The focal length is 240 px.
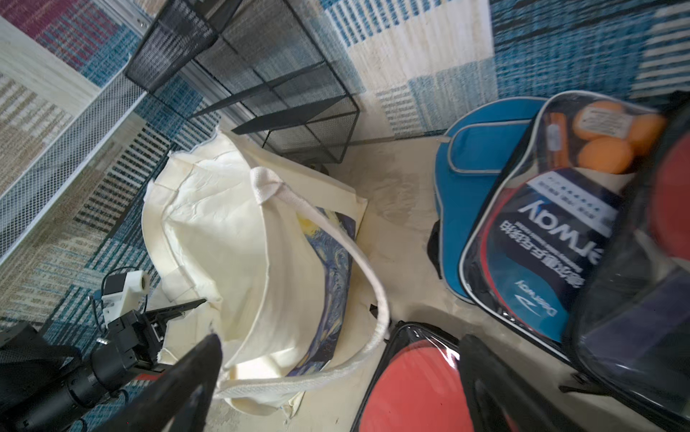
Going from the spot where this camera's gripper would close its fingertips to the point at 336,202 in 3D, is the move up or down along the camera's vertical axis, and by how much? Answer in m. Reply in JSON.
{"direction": "up", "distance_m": 0.066}

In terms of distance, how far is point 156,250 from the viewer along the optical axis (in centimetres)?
38.6

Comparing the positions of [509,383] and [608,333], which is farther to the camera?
[608,333]

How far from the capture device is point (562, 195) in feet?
0.822

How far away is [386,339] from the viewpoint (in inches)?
12.97

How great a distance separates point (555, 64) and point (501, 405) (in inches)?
16.06

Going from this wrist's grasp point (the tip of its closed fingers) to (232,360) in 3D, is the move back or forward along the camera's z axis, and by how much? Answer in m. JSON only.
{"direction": "forward", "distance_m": 0.069}

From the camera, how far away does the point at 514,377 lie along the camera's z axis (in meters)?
0.074

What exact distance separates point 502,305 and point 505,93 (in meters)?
0.300

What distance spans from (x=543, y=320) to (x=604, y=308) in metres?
0.044

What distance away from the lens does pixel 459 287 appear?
28.5 cm

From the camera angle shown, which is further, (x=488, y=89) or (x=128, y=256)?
(x=128, y=256)

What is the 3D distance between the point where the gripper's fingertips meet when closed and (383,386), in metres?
0.242

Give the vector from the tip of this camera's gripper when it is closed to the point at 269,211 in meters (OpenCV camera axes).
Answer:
(-0.055, -0.052, 0.088)

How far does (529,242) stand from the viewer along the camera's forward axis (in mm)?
247

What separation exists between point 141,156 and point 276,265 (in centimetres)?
59.5

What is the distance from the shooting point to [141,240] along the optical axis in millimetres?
583

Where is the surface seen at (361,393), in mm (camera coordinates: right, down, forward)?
(28, 225, 327)

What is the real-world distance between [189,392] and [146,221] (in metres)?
0.399

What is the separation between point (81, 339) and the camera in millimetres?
523

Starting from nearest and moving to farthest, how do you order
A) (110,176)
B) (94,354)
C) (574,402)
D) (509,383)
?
(509,383) → (574,402) → (94,354) → (110,176)

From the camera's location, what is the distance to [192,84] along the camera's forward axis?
0.626m

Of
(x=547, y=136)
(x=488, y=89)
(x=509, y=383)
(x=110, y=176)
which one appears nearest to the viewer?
(x=509, y=383)

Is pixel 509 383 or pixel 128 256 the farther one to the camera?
pixel 128 256

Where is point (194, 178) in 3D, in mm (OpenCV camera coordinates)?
(-215, -49, 356)

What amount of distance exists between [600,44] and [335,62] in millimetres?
362

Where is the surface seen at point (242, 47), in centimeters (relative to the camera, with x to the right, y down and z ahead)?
(-20.6, -32.1, 50.4)
